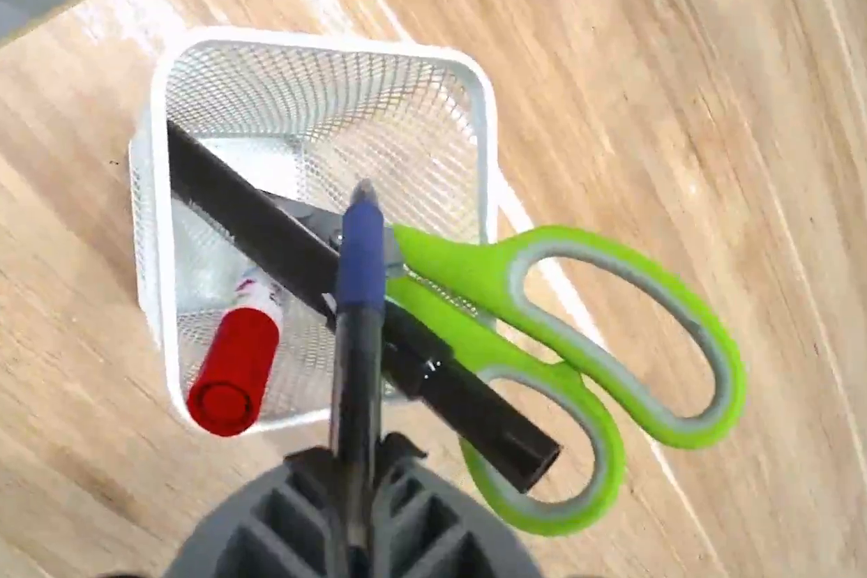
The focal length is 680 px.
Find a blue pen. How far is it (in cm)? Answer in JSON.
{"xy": [360, 270], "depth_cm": 15.1}
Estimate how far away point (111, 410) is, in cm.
25.7
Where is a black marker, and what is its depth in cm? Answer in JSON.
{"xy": [290, 241], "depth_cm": 19.2}
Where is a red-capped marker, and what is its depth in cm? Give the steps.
Pixel: (235, 375)
Edges: (211, 340), (272, 369)
Apparent span = sqrt((272 - 211)^2 + (369 - 340)^2) = 68 px
Physical span ≈ 1.6 cm
Distance from the camera = focal length * physical span / apparent span = 680 * 1.6 / 68 = 16.0 cm
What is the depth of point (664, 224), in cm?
40.0
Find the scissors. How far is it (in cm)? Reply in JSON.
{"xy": [579, 346], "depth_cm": 17.2}
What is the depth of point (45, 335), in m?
0.24
